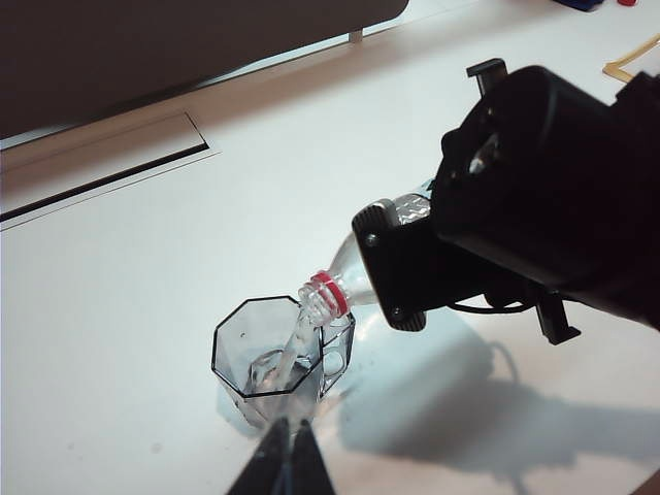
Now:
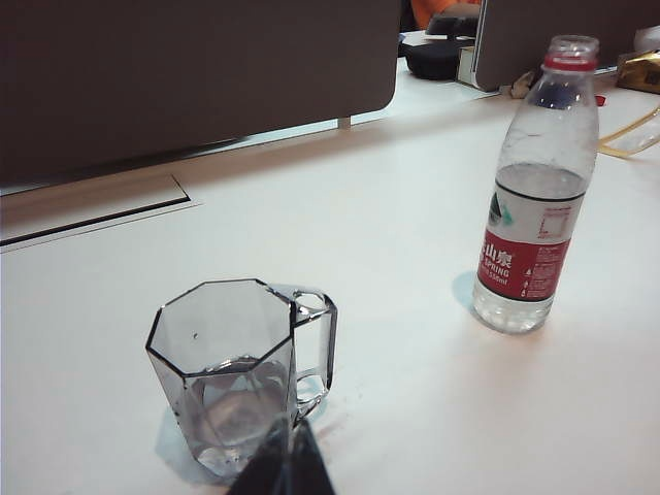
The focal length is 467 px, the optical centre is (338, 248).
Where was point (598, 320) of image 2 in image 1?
hidden
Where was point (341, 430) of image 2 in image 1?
[357, 393]
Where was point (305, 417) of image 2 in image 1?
[329, 382]
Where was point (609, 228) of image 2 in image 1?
hidden
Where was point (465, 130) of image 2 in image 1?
[483, 43]
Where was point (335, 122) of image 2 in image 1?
[346, 36]
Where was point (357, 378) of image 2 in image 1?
[369, 347]
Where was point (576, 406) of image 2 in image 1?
[545, 372]
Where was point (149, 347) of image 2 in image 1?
[213, 368]
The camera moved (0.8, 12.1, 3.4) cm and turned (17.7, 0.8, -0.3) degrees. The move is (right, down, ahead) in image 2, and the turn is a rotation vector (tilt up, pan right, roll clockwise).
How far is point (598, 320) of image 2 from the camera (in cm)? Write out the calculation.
Same point in image 1: hidden, so can't triangulate
Depth by eye: about 41.1 cm
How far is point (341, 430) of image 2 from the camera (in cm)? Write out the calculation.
Same point in image 1: (357, 393)
Lens distortion: small
Without the rotation = (357, 393) rotated by (-17.7, -0.8, 0.3) degrees = (352, 574)
Shift in y = 574 - 430 = 144 px
Pixels from centre = 574 - 248 = 326 px
Depth = (focal length * move down - pixels from centre * move ahead) / shift = (467 * 12.1 - 326 * 3.4) / 144 = (5650.7 - 1108.4) / 144 = 4542.3 / 144 = 31.5 cm
